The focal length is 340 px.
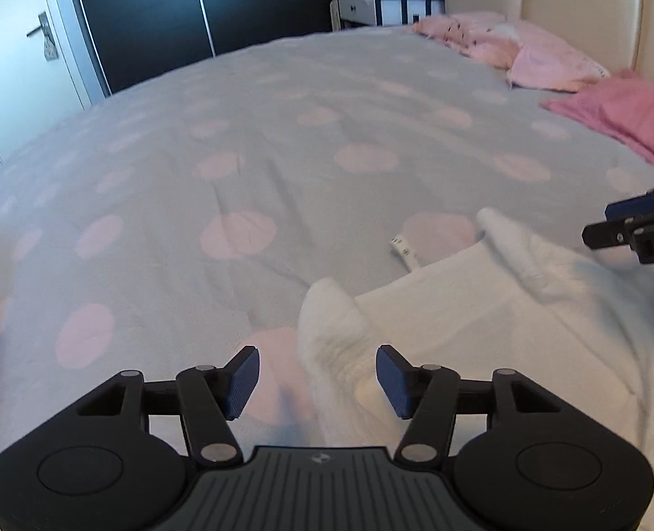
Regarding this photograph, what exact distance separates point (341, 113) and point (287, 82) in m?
0.230

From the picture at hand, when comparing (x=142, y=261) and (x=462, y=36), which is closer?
(x=142, y=261)

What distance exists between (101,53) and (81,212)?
1.847 meters

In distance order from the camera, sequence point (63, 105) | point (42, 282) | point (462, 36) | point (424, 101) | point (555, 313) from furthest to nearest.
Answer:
point (63, 105) > point (462, 36) > point (424, 101) > point (42, 282) > point (555, 313)

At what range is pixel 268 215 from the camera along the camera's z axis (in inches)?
12.80

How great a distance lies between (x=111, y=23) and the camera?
129.7cm

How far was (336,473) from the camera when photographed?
0.179 feet

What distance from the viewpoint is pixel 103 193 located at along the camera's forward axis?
0.411 m

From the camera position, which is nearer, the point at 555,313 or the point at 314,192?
the point at 555,313

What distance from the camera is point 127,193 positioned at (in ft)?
1.298

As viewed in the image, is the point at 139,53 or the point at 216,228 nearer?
the point at 216,228

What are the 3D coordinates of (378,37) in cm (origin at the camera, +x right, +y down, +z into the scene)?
(17.1, -74.2, 92.4)

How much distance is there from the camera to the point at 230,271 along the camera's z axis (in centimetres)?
27.8

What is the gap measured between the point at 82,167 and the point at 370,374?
0.620 m

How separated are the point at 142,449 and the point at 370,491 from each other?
0.046 m

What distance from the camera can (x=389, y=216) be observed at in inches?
12.17

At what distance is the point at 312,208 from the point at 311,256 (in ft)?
0.212

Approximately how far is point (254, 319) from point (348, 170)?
0.206 meters

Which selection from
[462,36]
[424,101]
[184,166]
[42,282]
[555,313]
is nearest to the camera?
[555,313]

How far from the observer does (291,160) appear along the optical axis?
39.5 cm

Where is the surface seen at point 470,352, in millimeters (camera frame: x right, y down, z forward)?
(96, 58, 209)

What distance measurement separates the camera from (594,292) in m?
0.224

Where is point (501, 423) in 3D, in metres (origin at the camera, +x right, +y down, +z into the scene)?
(0.039, 0.035, 0.063)
